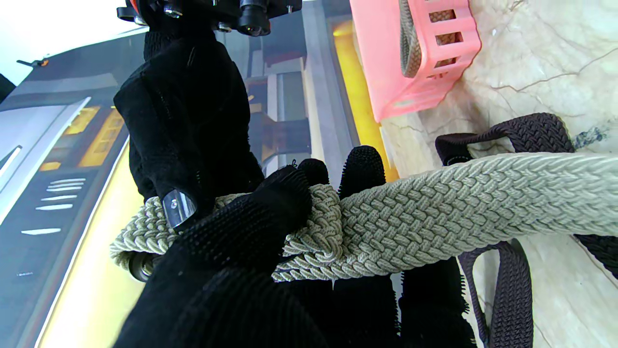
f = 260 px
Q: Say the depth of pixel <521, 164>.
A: about 10.0 centimeters
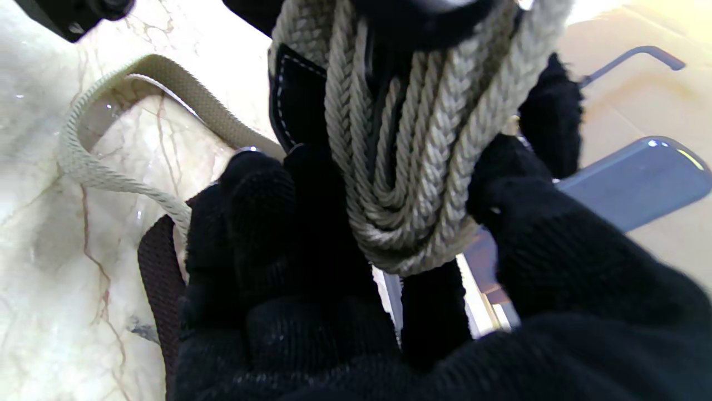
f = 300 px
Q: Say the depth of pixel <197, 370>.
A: about 7.5 centimeters
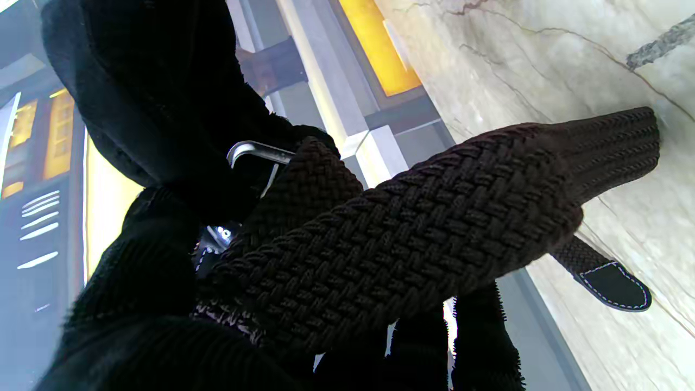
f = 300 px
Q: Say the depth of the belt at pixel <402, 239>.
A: about 8.2 centimeters
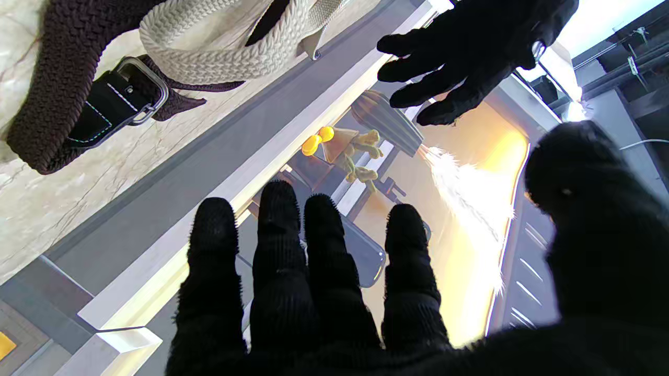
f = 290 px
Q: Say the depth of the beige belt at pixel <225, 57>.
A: about 15.3 centimeters
